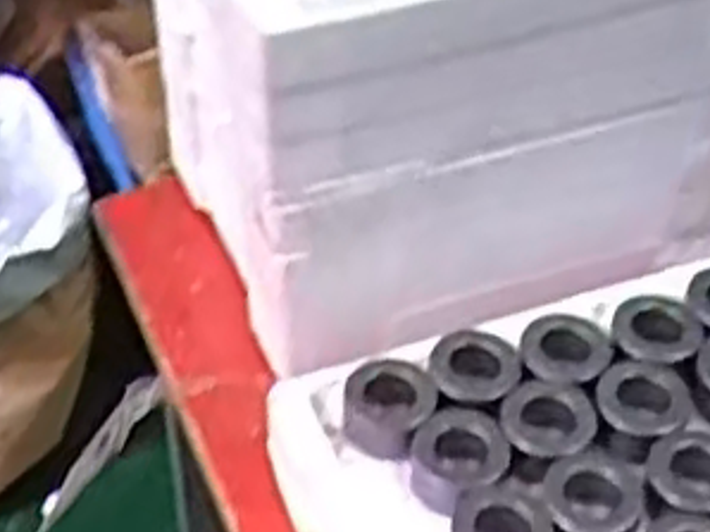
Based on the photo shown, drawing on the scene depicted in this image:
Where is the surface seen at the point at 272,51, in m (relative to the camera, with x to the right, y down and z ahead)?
(-0.049, -0.127, 0.789)

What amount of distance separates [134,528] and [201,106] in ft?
2.729

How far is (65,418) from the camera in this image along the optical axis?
5.549 feet

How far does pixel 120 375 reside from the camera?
167.3cm

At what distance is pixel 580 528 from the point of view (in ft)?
2.668

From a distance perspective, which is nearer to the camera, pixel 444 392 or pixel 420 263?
pixel 444 392

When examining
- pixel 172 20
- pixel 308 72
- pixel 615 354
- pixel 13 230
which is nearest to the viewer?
pixel 308 72

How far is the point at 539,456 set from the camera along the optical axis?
85.7 centimetres

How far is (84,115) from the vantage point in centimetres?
173.0

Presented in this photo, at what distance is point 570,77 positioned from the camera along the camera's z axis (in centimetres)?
89.4

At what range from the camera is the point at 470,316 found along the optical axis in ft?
3.347

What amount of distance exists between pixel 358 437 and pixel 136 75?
787 mm

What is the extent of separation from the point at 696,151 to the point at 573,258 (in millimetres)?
123

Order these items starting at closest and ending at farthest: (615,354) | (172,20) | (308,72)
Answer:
1. (308,72)
2. (615,354)
3. (172,20)

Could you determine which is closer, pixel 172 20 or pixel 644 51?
pixel 644 51

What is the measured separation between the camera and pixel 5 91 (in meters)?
1.638

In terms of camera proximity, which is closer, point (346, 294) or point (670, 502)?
point (670, 502)

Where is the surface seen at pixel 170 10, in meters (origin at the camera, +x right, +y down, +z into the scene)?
(-0.141, -0.194, 1.014)

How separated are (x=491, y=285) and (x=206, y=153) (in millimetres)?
245

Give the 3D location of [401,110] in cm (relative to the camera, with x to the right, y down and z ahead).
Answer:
(3.0, -10.0, 86.2)

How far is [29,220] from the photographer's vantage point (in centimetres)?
166.3

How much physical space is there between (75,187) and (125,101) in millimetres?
120

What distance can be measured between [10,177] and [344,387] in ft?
2.937
